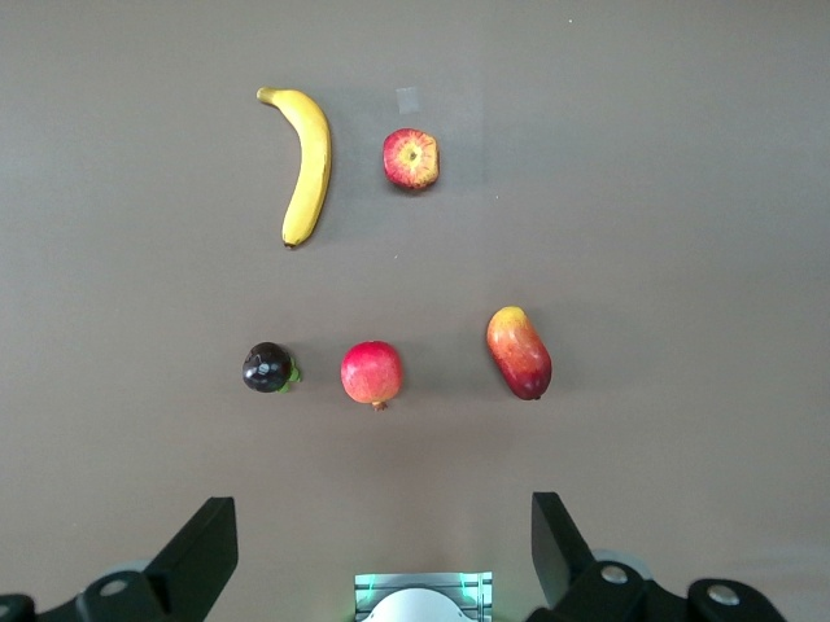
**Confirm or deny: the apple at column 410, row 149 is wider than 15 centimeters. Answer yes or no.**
no

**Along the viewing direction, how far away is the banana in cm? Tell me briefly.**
The banana lies at roughly 58.9 centimeters from the camera.

